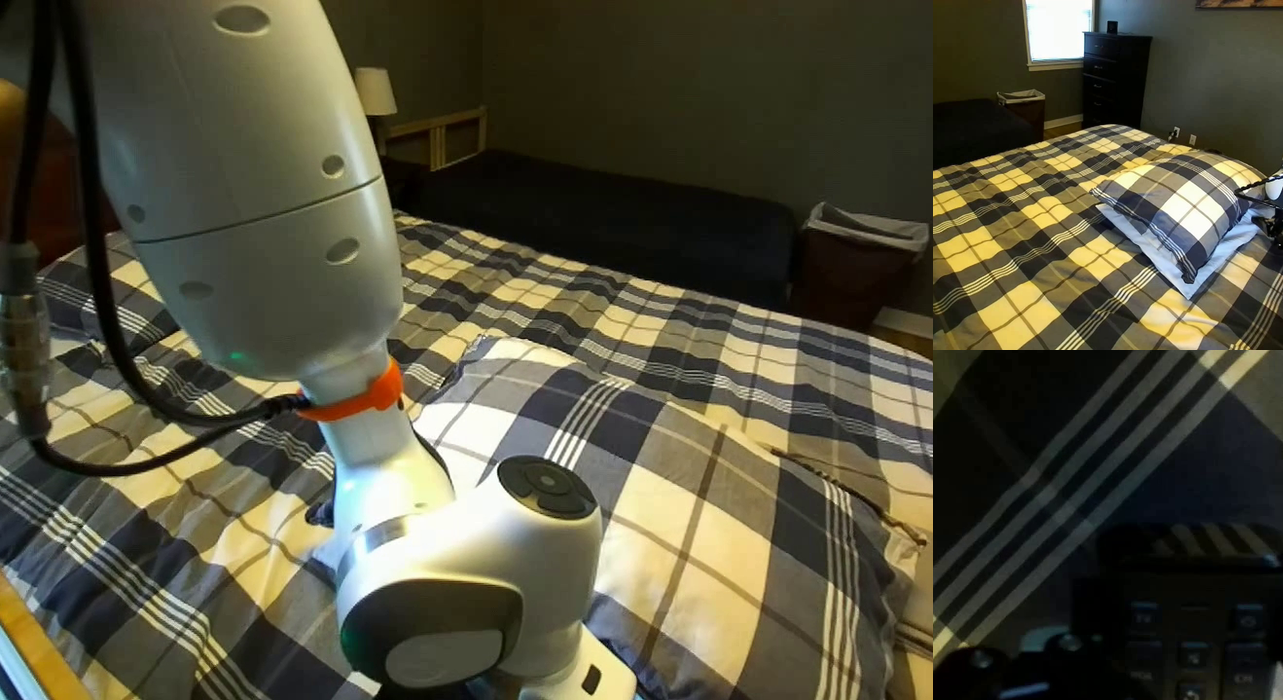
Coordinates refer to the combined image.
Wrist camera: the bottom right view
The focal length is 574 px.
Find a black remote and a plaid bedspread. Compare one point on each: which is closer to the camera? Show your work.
Black remote: at (1195, 635), depth ≈ 14.6 cm
Plaid bedspread: at (949, 507), depth ≈ 25.9 cm
Compare the depths: 14.6 < 25.9
Closer to the camera: black remote
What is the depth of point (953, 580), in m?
0.260
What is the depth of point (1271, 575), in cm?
14.2
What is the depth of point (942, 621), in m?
0.265
